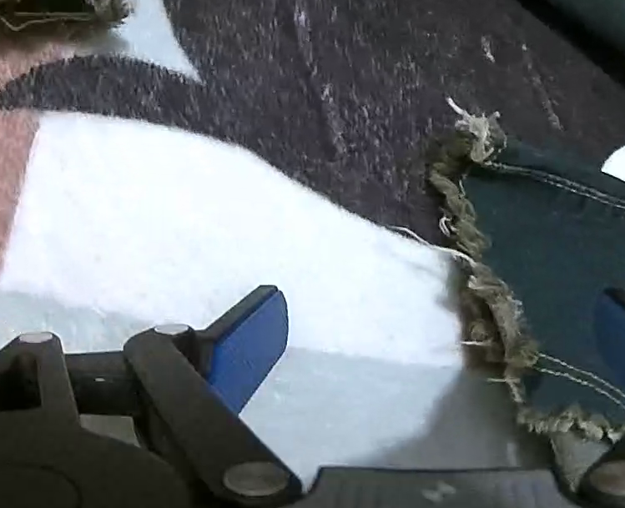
Operator: How far away from the viewer does pixel <341, 244> sit? Use centimetres. Number only.
Robot: 18.1
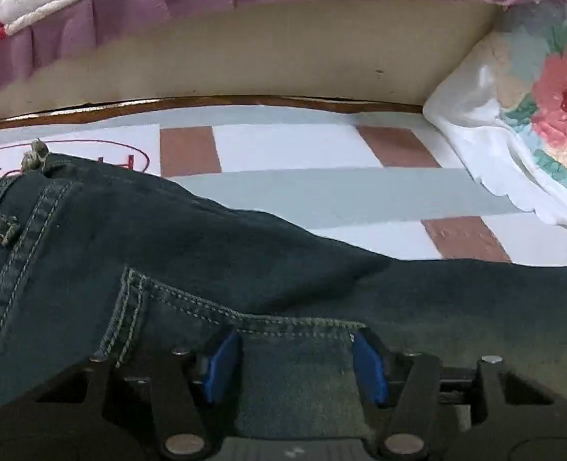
Operator: How far away from the viewer does pixel <79, 231> sit? Use centimetres. Number only.
Robot: 15.1
